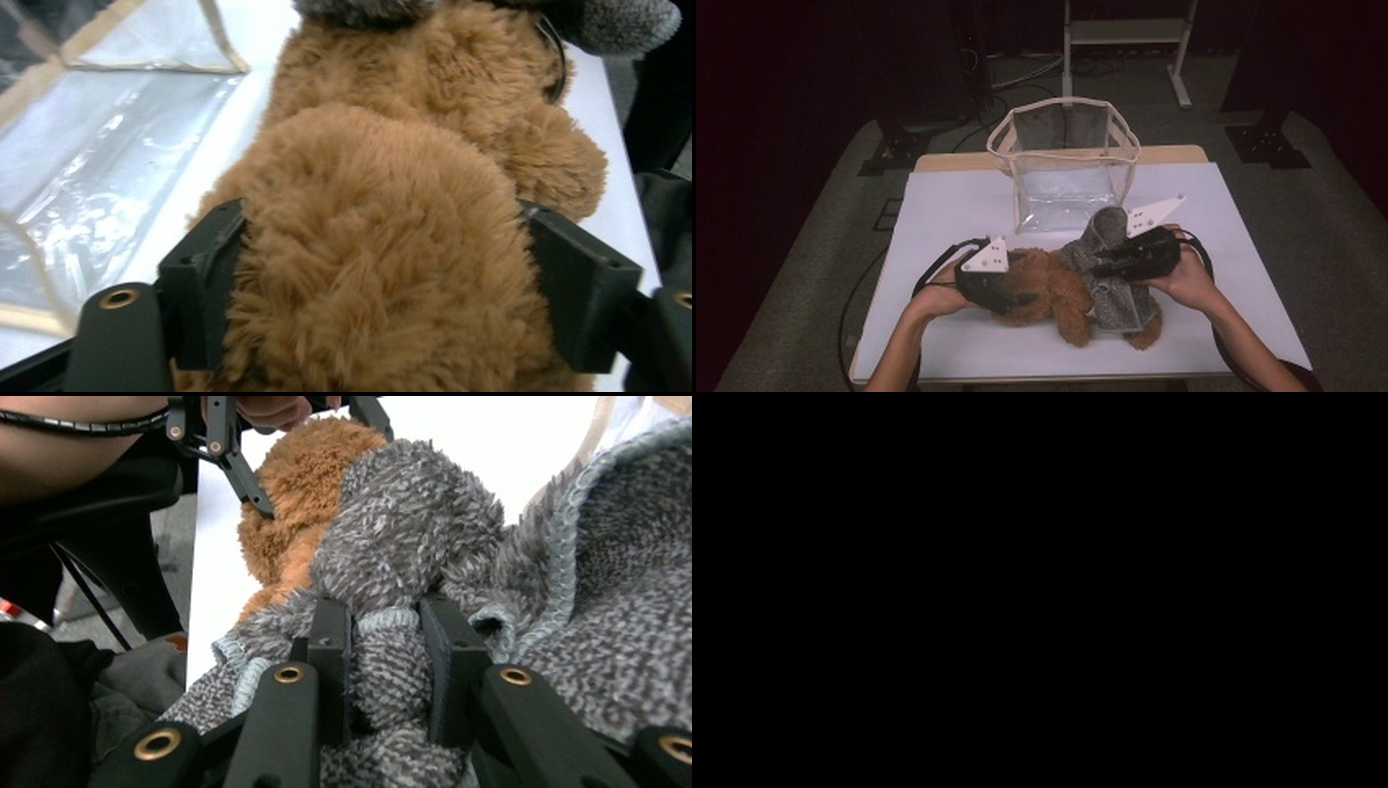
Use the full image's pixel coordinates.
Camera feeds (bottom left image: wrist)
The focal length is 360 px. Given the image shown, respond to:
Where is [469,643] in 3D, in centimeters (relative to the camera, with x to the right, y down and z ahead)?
(2.6, 1.1, 7.5)

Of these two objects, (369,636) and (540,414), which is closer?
(369,636)

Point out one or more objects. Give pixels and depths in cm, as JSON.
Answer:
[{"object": "garment", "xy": [392, 666], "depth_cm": 8.1}]

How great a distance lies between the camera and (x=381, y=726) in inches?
3.15

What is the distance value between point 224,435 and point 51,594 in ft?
4.071

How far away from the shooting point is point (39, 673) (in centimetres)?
25.8

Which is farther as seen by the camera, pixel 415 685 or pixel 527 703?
pixel 415 685

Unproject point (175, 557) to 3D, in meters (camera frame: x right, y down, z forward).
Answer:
(-0.673, -0.144, 1.402)

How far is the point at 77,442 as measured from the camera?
0.320 metres

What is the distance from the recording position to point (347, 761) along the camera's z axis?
78mm

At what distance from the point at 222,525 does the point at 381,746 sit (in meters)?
0.322

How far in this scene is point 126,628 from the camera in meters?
1.216

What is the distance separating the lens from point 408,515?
0.097 meters

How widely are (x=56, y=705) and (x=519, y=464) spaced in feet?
1.445

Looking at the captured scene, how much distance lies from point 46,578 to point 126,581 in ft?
2.888

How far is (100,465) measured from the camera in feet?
1.170

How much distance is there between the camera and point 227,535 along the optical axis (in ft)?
1.130

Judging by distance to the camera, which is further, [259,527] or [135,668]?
[135,668]
